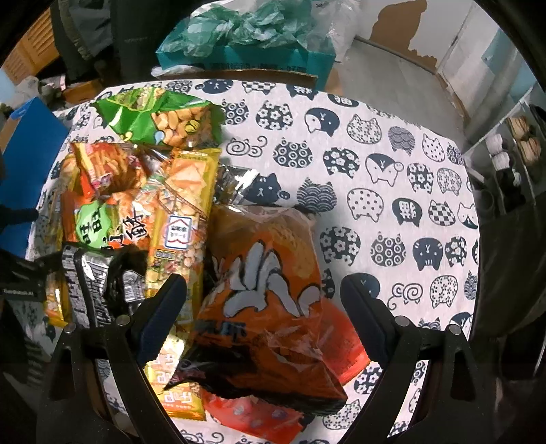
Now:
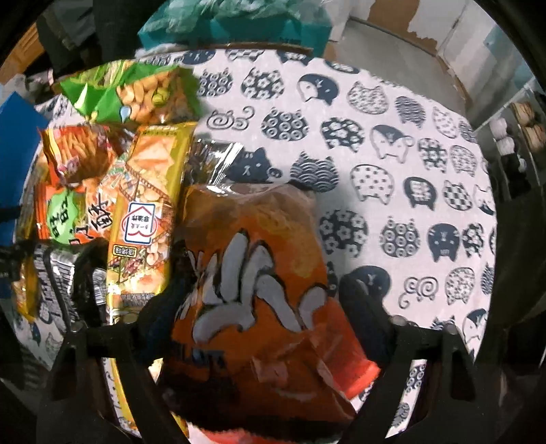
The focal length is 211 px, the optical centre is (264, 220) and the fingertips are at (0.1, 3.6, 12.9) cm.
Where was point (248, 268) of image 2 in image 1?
[263, 268]
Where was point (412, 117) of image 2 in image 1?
[402, 145]
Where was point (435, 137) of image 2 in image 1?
[423, 161]
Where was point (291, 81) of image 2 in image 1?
[299, 114]
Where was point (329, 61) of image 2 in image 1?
[332, 93]
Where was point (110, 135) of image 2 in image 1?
[136, 152]
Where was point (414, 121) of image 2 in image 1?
[404, 149]
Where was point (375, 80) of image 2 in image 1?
[371, 112]
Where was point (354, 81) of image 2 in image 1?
[353, 114]
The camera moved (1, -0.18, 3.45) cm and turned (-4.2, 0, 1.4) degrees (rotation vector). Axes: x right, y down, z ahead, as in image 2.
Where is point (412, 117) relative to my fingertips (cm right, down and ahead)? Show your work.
In image 1: (402, 145)
Lens distortion: too large to triangulate
Depth ≈ 15.8 cm
Right of the camera ≈ 15.2 cm
Down from the camera ≈ -10.7 cm
Offset = (right, down, depth) - fingertips = (15.2, -10.7, 15.8) - (0.1, 3.6, 12.9) = (15.1, -14.3, 2.9) cm
Would the fingertips close on that exact spot? no
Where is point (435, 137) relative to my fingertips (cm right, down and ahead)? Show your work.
In image 1: (423, 161)
Lens distortion: too large to triangulate
Depth ≈ 15.5 cm
Right of the camera ≈ 18.2 cm
Down from the camera ≈ -8.9 cm
Offset = (right, down, depth) - fingertips = (18.2, -8.9, 15.5) - (0.1, 3.6, 12.9) = (18.1, -12.5, 2.6) cm
Would the fingertips close on that exact spot? no
